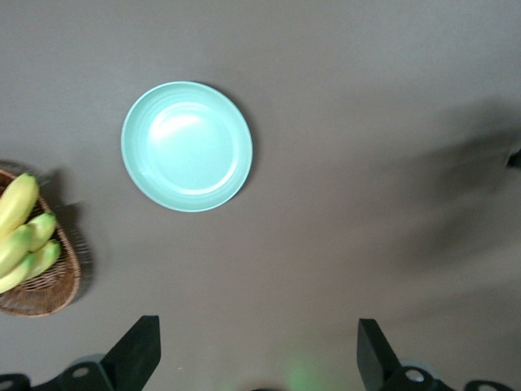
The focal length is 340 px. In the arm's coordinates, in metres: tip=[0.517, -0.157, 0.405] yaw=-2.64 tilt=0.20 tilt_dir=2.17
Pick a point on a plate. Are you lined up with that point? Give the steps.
Plate: pixel (186, 136)
Spot straight below the gripper: (268, 177)
Gap right in the image ≈ -0.128 m
Gap up in the image ≈ 0.069 m
Image right, in the arm's axes = (cos(yaw), sin(yaw)) = (cos(-2.64), sin(-2.64)) = (-0.877, -0.481)
Image up, in the arm's axes = (-sin(yaw), cos(yaw)) = (0.481, -0.877)
Move = gap right * image right + gap up * image up = -0.128 * (-0.877, -0.481) + 0.069 * (0.481, -0.877) = (0.145, 0.001) m
New position = tip + move = (0.517, -0.157) + (0.145, 0.001) = (0.662, -0.156) m
Length of the move = sqrt(0.145^2 + 0.001^2) = 0.145 m
Lined up (within 0.02 m)? 0.145 >= 0.02, so no
